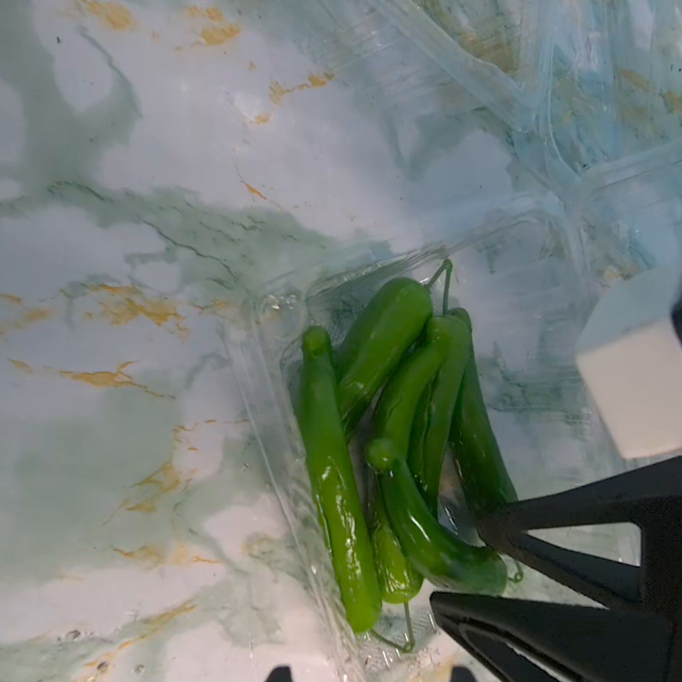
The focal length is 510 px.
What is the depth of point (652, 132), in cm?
31.2
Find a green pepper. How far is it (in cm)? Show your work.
Location: (317, 411)
Opposite edges: (304, 334), (365, 631)
Span in pixels = sqrt((365 - 304)^2 + (631 - 334)^2) = 303 px
Actual span ≈ 10.4 cm
Depth = focal length * actual span / span in pixels = 510 * 10.4 / 303 = 17.5 cm
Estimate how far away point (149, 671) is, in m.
0.166
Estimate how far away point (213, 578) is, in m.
0.176
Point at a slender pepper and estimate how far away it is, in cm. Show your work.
Location: (389, 325)
Opposite edges: (338, 396), (419, 283)
Span in pixels = sqrt((419 - 338)^2 + (396 - 283)^2) = 139 px
Actual span ≈ 5.1 cm
Depth = focal length * actual span / span in pixels = 510 * 5.1 / 139 = 18.7 cm
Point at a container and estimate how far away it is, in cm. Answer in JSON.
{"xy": [527, 293], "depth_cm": 25.6}
